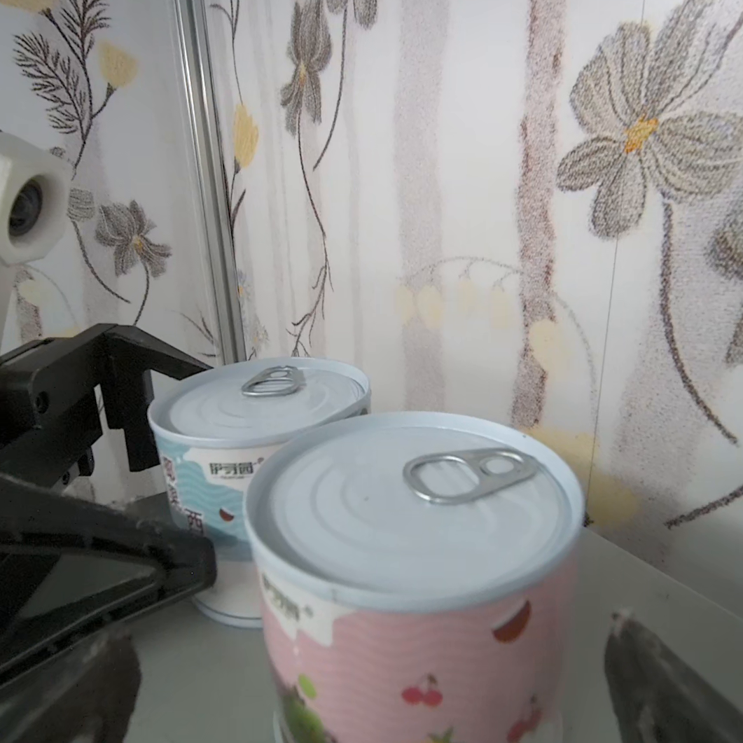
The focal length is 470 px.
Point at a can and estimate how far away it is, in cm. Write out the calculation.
Pixel: (417, 516)
Edges: (263, 615), (570, 615)
Apparent size = 570 − 263 = 307 px
True size ≈ 5.9 cm
Depth = focal length × true size ÷ apparent size = 470 × 5.9 ÷ 307 = 9.0 cm
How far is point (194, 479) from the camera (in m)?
0.141
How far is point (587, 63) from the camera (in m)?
0.262
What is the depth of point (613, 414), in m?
0.289
